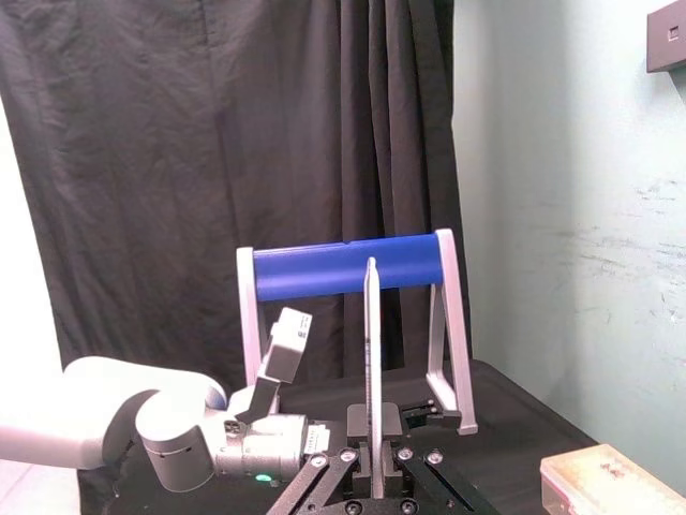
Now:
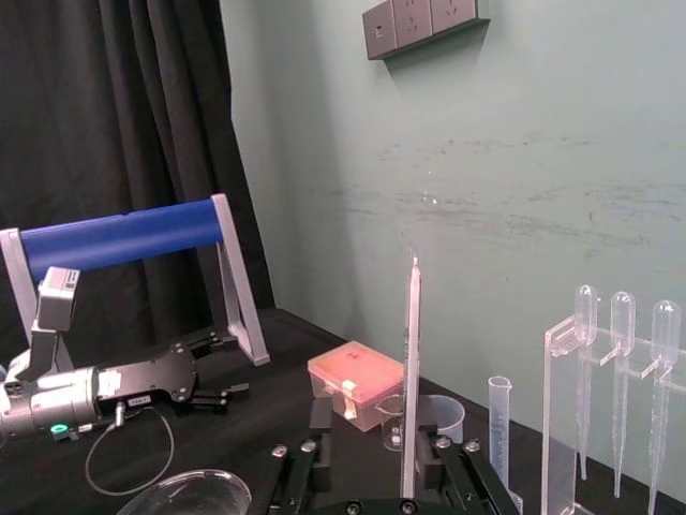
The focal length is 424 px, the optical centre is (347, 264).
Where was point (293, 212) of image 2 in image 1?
[501, 249]
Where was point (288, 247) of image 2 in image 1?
[490, 286]
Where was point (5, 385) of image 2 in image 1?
[225, 422]
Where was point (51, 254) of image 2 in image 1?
[276, 277]
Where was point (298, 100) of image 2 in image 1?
[529, 125]
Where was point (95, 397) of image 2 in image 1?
[302, 454]
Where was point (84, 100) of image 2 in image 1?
[314, 125]
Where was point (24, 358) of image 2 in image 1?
[244, 398]
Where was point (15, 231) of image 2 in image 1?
[250, 250]
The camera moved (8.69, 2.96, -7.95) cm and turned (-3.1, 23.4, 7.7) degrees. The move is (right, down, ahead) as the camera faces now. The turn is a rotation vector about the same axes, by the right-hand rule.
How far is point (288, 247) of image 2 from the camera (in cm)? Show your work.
Match in image 1: (490, 286)
Lens distortion: small
With the camera's turn undone = (490, 286) rotated by (3.1, -23.4, -7.7) degrees = (312, 255)
Shift in x = 312 − 288 = 24 px
Pixels from centre = 312 − 347 = -35 px
Depth = (focal length × move right − pixels from centre × move ahead) / shift = (424 × 8.69 − (-35) × (-7.95)) / 24 = (3684.56 − 278.25) / 24 = 3406.31 / 24 = 141.9 cm
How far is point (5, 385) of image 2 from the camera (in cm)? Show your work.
Match in image 1: (225, 422)
Lens distortion: small
With the camera's turn undone = (225, 422) rotated by (3.1, -23.4, -7.7) degrees = (33, 459)
Shift in y = 459 − 385 = 74 px
Pixels from centre = 459 − 264 = 195 px
Depth = (focal length × move down − pixels from centre × move ahead) / shift = (424 × 2.96 − 195 × (-7.95)) / 74 = (1255.04 − (-1550.25)) / 74 = 2805.29 / 74 = 37.9 cm
